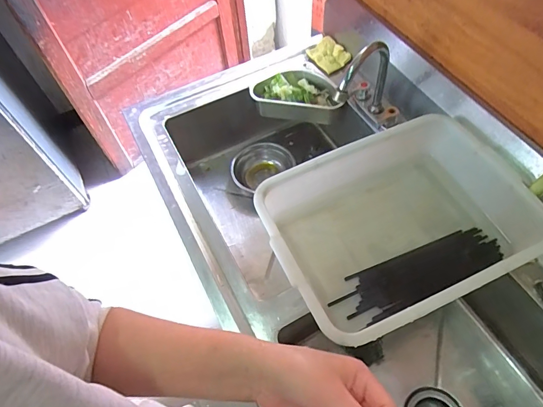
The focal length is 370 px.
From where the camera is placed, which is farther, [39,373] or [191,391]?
[191,391]

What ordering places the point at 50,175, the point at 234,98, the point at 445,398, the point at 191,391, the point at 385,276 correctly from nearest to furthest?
the point at 191,391, the point at 385,276, the point at 445,398, the point at 234,98, the point at 50,175

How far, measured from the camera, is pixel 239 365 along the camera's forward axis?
0.31 m

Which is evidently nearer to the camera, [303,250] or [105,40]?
[303,250]

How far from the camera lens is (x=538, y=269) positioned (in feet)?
2.02

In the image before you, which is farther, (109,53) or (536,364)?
(109,53)

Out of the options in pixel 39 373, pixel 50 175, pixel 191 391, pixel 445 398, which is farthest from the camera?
pixel 50 175

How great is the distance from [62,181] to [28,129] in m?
0.21

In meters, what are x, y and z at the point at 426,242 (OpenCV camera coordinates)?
(0.274, 0.069, 0.654)

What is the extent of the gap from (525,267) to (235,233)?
0.58 m

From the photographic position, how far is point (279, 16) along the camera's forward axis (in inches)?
70.35

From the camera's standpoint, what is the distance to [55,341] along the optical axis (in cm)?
28.8

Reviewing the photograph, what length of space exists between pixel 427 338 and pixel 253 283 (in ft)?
1.23

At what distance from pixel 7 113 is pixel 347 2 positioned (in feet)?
3.23

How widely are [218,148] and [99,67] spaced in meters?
0.65

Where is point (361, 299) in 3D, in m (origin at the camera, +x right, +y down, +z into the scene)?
(0.147, 0.158, 0.606)

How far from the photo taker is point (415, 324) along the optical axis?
2.579 ft

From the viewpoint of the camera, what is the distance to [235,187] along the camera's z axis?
0.95m

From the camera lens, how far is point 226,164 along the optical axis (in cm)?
101.0

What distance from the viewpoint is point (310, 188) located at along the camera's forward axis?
0.68 meters

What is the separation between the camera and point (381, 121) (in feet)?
2.46

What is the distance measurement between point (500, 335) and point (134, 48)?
1.40 meters

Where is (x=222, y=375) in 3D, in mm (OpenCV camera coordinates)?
(-42, 148, 319)
